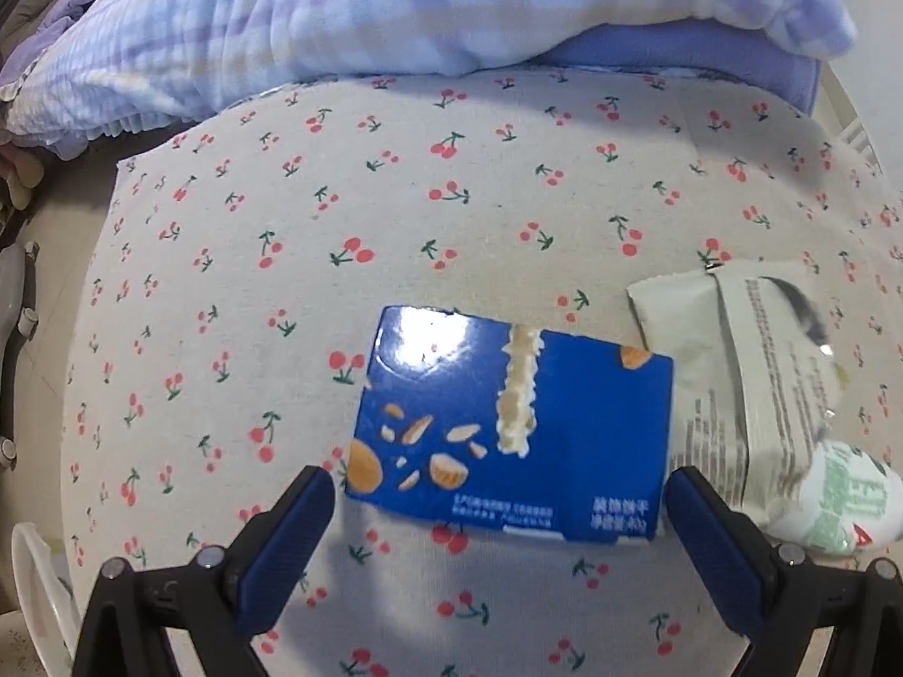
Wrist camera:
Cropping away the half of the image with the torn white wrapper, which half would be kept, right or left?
left

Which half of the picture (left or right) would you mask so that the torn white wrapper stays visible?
left

